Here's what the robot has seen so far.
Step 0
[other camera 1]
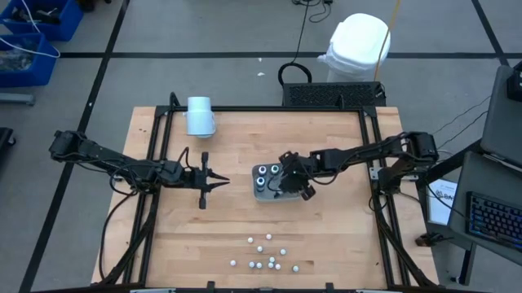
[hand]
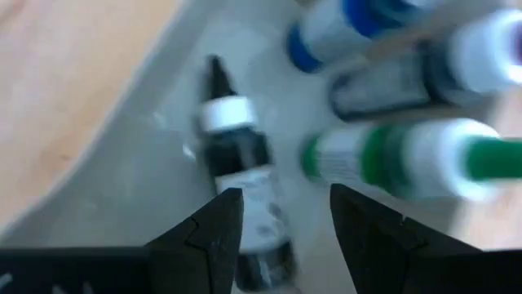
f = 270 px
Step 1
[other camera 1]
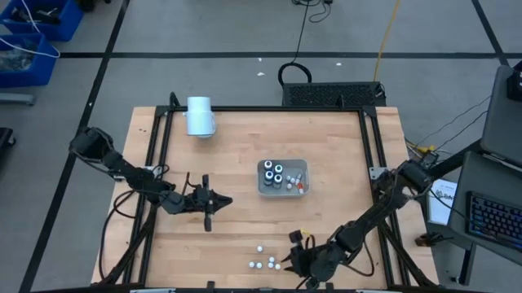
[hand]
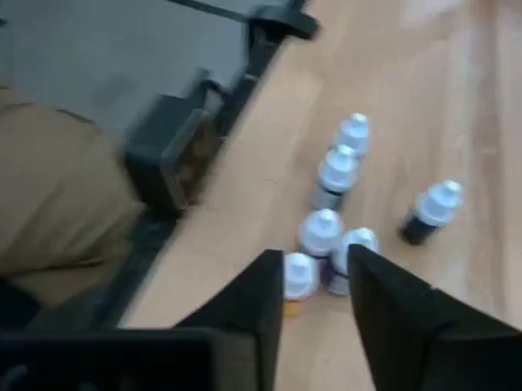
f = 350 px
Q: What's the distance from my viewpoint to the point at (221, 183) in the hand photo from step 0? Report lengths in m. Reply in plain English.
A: Maybe 0.129 metres.
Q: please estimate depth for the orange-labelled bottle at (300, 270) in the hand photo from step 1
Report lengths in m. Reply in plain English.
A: It's about 0.142 metres away.
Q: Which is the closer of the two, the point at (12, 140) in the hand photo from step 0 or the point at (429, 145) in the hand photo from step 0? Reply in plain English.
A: The point at (429, 145) in the hand photo from step 0 is nearer the lens.
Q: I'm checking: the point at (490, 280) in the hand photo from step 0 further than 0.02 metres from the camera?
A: yes
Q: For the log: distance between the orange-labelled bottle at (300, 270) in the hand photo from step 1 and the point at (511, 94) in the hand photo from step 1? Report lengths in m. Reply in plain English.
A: ~0.264 metres
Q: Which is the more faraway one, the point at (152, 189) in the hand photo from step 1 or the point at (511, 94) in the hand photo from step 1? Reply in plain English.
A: It would be the point at (511, 94) in the hand photo from step 1.
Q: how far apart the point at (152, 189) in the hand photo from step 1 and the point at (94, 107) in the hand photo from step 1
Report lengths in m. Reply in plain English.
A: Roughly 1.425 metres.
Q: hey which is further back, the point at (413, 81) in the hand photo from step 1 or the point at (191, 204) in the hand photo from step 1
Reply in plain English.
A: The point at (413, 81) in the hand photo from step 1, it's more distant.
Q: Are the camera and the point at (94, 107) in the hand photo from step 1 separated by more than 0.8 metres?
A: yes
